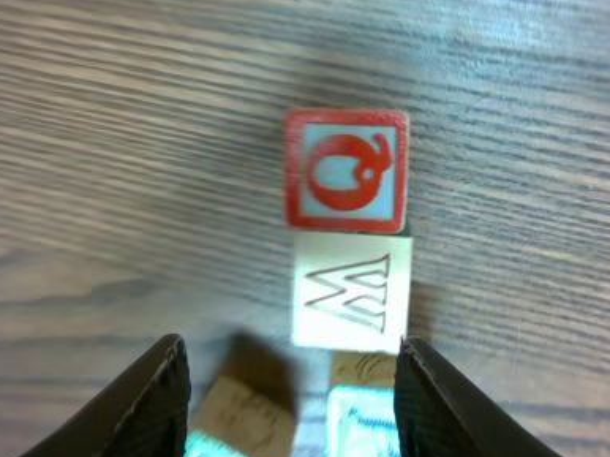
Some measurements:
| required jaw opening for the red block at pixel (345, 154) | 2.9 cm |
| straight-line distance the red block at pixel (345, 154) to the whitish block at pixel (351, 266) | 2.8 cm |
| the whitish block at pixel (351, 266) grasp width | 2.8 cm |
